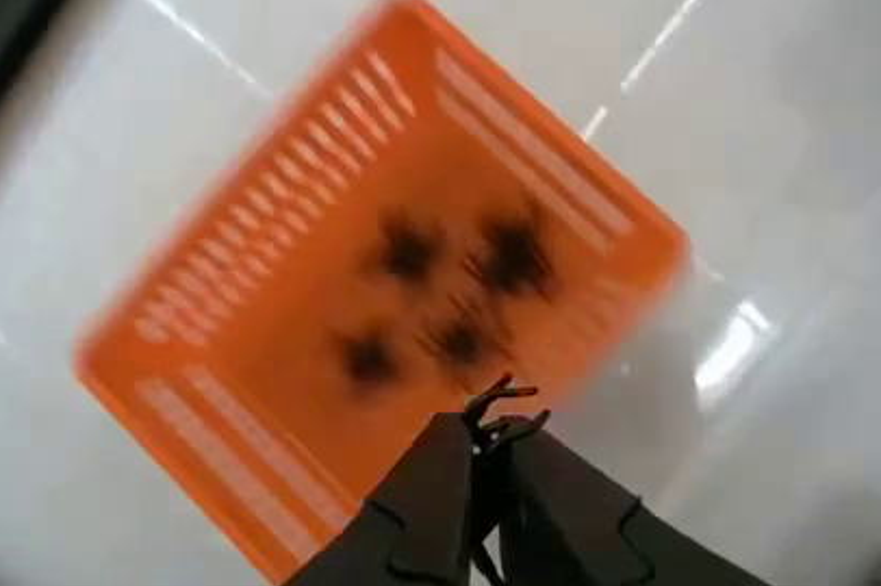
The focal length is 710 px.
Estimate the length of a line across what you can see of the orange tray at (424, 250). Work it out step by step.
Actual size: about 15.1 cm
Edge pixels: (202, 507), (550, 114)
Size in pixels = sqrt((550 - 202)^2 + (507 - 114)^2) = 525 px
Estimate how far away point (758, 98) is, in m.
0.237
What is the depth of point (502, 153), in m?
0.234
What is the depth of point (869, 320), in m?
0.231
